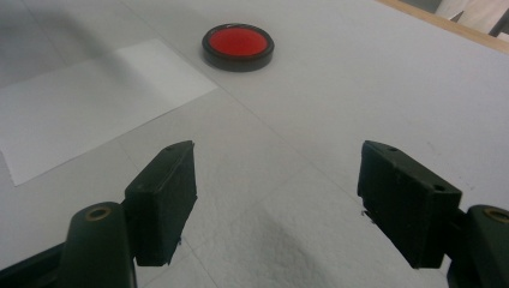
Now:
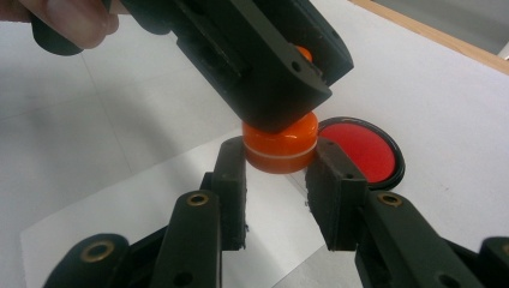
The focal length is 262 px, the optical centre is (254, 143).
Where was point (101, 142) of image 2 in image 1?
[41, 49]
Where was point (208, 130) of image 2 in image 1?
[130, 40]
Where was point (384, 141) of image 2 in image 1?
[262, 35]
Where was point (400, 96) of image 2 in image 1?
[289, 16]
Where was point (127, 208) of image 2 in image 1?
[63, 82]
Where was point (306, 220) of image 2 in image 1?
[198, 83]
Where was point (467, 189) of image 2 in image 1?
[321, 63]
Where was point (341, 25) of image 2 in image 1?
out of view
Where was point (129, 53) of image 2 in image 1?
out of view
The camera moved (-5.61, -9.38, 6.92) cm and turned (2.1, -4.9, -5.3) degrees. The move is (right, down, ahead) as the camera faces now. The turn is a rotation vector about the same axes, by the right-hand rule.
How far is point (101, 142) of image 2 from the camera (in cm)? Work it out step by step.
Match in image 1: (41, 49)
Lens distortion: small
Corrected for the turn = (41, 49) rotated by (-2.1, 4.9, 5.3) degrees = (86, 48)
Parallax in y = 48 − 142 = -94 px
Pixels from centre = 48 − 143 = -95 px
Depth = (focal length × move down − pixels from centre × move ahead) / parallax = (262 × (-9.38) − (-95) × 6.92) / (-94) = (-2457.56 − (-657.4)) / (-94) = -1800.16 / (-94) = 19.2 cm
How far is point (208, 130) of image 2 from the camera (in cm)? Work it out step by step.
Match in image 1: (130, 40)
Lens distortion: small
Corrected for the turn = (130, 40) rotated by (-2.1, 4.9, 5.3) degrees = (167, 45)
Parallax in y = 45 − 130 = -85 px
Pixels from centre = 45 − 143 = -98 px
Depth = (focal length × move down − pixels from centre × move ahead) / parallax = (262 × (-9.38) − (-98) × 6.92) / (-85) = (-2457.56 − (-678.16)) / (-85) = -1779.4 / (-85) = 20.9 cm
